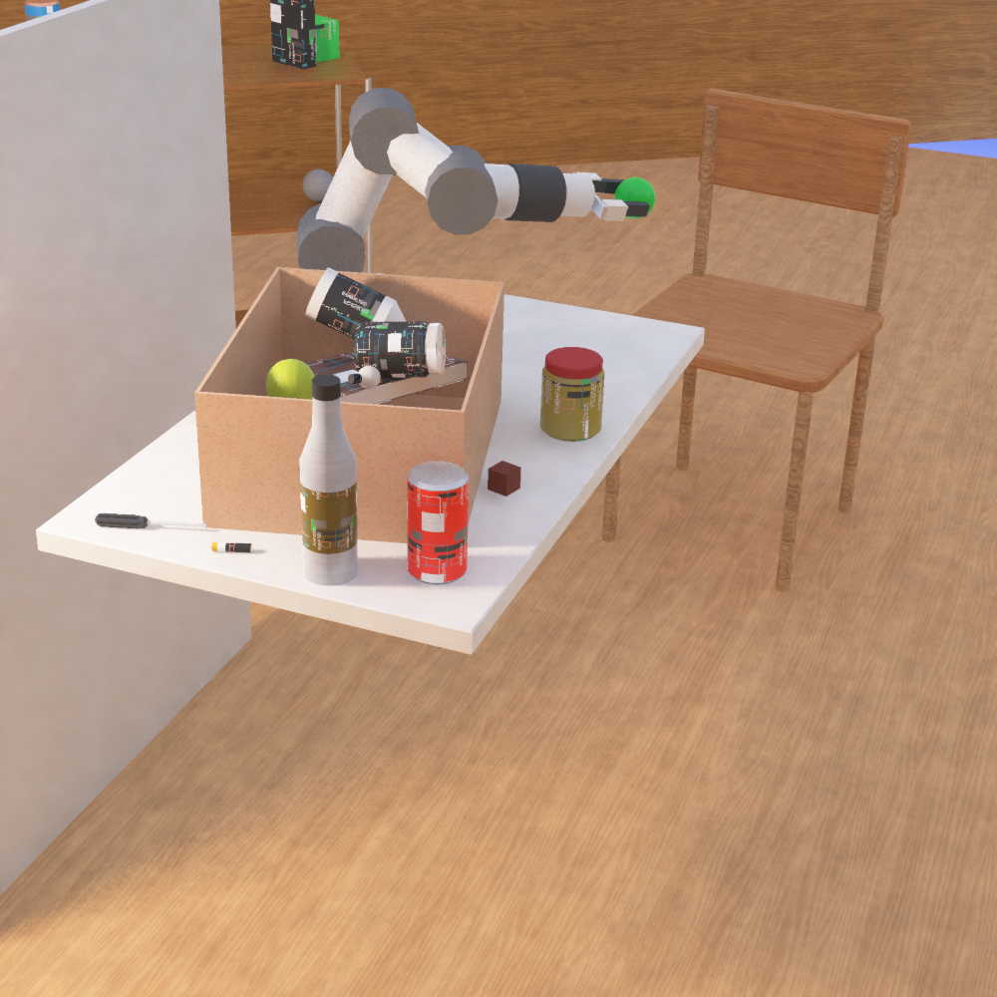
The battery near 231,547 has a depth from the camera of 1.89m.
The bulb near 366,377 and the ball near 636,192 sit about 0.54m from each other.
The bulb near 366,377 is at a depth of 1.99m.
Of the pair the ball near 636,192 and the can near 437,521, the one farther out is the ball.
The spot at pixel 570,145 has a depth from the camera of 5.76m.
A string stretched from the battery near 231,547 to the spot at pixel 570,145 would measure 4.11m.
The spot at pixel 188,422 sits 2.19m from the camera.
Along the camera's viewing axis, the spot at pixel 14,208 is 2.21m out.
